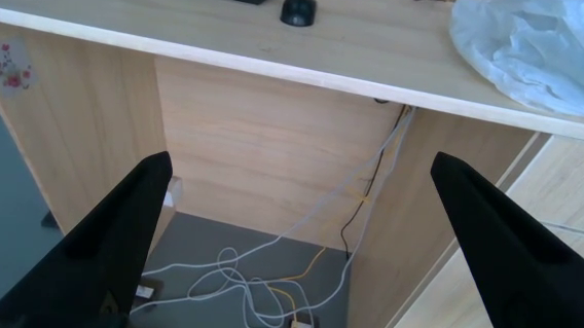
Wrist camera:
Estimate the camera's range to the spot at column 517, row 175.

Around 0.42 metres.

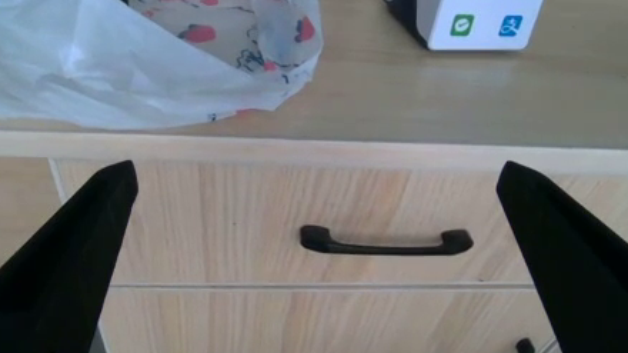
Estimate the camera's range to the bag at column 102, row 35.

Around 0.22 metres.

